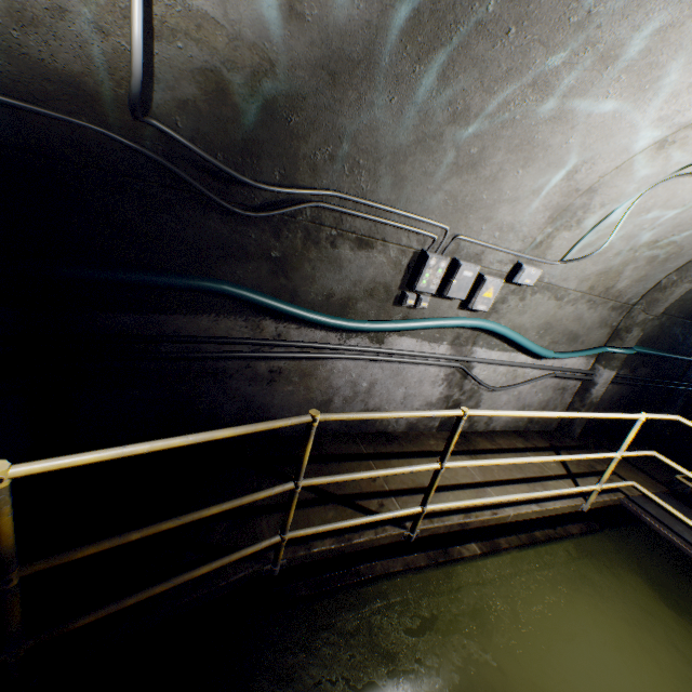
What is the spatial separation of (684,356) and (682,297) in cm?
145

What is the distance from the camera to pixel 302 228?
2850 mm

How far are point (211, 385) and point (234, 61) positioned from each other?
7.70 ft

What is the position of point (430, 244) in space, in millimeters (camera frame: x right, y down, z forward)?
(811, -966, 3305)

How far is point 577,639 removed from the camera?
3.55 m

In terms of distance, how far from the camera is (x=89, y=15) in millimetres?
1548

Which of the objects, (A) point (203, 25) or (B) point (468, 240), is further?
(B) point (468, 240)

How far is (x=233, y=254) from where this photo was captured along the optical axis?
2.68 metres

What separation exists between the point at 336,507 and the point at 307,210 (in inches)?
100

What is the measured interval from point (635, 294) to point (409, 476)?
13.4ft

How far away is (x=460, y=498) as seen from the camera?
141 inches

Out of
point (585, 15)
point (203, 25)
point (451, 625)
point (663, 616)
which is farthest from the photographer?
point (663, 616)

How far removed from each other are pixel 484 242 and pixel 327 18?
2325 millimetres

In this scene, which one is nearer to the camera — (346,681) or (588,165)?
(346,681)

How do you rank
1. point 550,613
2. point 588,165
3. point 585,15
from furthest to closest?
point 550,613, point 588,165, point 585,15

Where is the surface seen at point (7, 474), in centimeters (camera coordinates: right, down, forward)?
(-118, 45, 120)

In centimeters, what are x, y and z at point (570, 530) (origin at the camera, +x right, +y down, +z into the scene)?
(300, 247, 463)

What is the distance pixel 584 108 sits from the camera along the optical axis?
2.45m

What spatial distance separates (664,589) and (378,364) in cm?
478

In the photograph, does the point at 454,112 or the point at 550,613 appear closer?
the point at 454,112

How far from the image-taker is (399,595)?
337cm

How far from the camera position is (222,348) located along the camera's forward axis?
3016mm

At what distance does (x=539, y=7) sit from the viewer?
1.83 m
